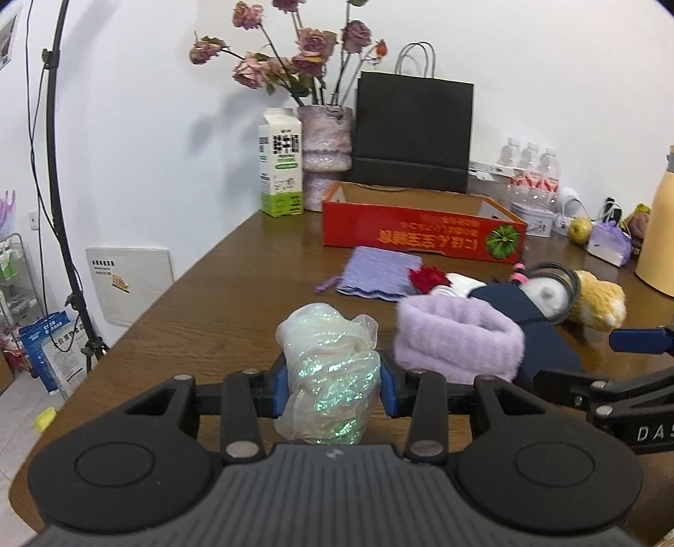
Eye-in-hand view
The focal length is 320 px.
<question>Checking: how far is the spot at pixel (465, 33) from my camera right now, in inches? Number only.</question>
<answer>22.4</answer>
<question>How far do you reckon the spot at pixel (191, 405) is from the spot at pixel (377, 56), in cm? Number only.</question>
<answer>59.2</answer>
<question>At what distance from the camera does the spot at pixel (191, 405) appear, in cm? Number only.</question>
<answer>8.2</answer>
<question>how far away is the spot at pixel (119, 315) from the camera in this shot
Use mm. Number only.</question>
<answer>1032</answer>
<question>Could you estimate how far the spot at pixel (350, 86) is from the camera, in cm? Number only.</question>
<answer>66.8</answer>
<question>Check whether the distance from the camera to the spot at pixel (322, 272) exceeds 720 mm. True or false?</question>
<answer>False</answer>
